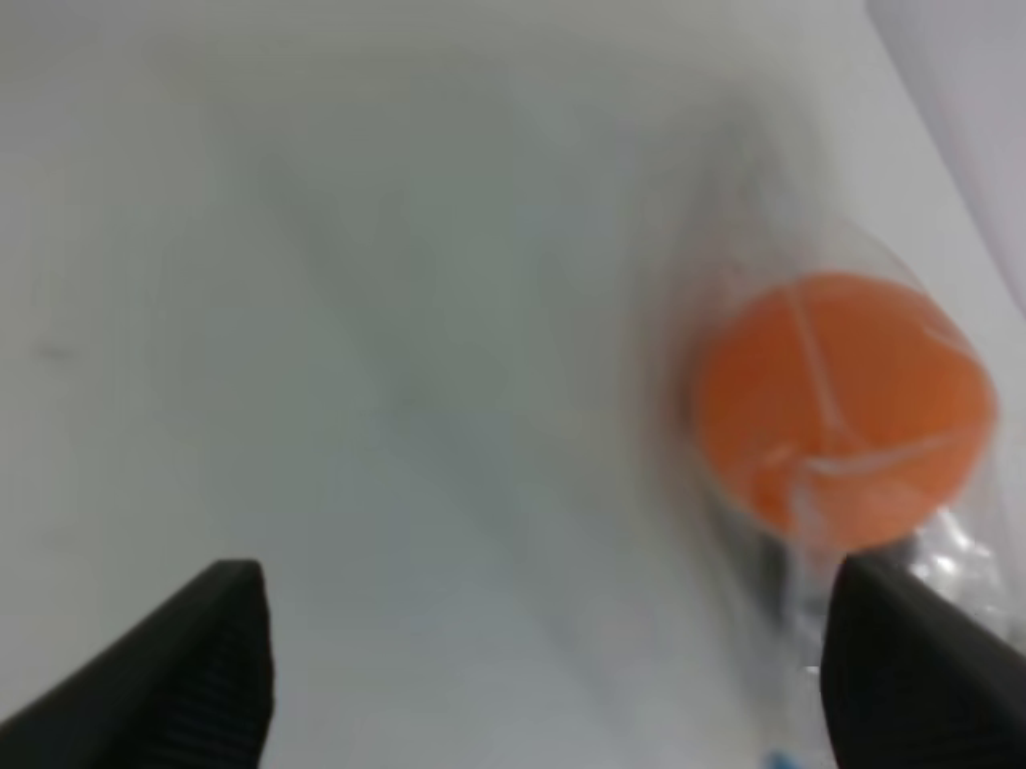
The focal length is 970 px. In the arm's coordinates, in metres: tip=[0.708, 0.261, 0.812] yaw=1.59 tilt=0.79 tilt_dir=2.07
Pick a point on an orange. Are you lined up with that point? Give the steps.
Orange: pixel (840, 401)
Going straight down, the gripper lands at: (300, 545)
Offset right in the picture ≈ 0.126 m
Offset up in the picture ≈ 0.020 m
Picture right, in the arm's axes = (cos(yaw), sin(yaw)) = (cos(1.59), sin(1.59)) = (-0.019, 1.000)
Picture up, in the arm's axes = (-sin(yaw), cos(yaw)) = (-1.000, -0.019)
Move = offset right × picture right + offset up × picture up = 0.126 × (-0.019, 1.000) + 0.020 × (-1.000, -0.019) = (-0.022, 0.126) m
Goal = tip + move = (0.708, 0.261) + (-0.022, 0.126) = (0.686, 0.387) m
Length of the move = √((-0.022)² + 0.126²) = 0.128 m
Lined up (within 0.02 m)? 0.128 ≥ 0.02, so no
